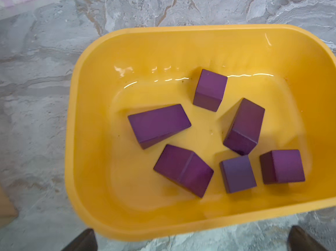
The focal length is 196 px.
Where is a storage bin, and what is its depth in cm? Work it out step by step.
Location: (85, 135)
Edge pixels: (194, 25), (229, 225)
Apparent size = sqrt((229 - 194)^2 + (225 - 25)^2) = 203 px
True size ≈ 16.3 cm
Distance from the camera = focal length * true size / apparent size = 196 * 16.3 / 203 = 15.7 cm
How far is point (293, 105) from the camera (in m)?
0.242
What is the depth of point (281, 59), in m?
0.231
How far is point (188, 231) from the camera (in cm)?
13.1
